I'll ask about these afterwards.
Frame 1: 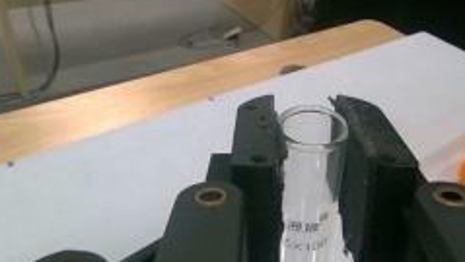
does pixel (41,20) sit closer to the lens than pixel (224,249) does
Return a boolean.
False
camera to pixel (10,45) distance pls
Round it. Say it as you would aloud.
One hundred forty-nine centimetres
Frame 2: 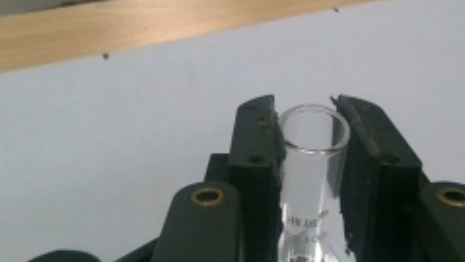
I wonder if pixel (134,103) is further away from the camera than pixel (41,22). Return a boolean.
False
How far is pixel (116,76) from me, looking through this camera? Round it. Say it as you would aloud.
Thirty centimetres
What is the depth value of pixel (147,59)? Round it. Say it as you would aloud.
Thirty-one centimetres
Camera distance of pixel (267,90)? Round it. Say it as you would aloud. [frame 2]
Thirty centimetres
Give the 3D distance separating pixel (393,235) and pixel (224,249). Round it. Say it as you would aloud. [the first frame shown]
Four centimetres
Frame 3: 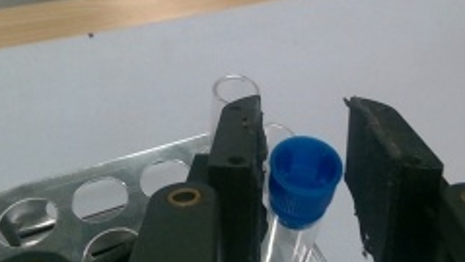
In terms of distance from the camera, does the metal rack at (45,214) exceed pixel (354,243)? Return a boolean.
False
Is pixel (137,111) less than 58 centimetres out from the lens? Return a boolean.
True
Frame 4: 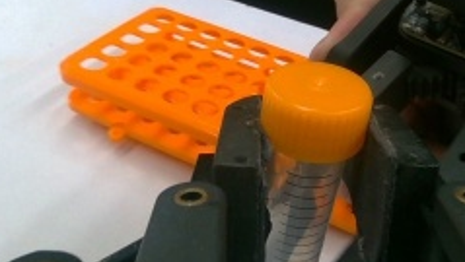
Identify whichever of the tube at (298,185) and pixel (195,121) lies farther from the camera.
Pixel (195,121)
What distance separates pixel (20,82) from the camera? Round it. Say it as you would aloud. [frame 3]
Thirty-one centimetres
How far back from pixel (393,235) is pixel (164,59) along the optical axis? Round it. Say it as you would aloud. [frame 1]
One hundred seventy-seven centimetres
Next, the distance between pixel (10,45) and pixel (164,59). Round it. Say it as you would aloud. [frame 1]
Fifty-nine centimetres
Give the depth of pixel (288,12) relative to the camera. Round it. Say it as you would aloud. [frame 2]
Forty centimetres
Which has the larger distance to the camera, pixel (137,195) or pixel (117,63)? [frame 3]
Pixel (117,63)
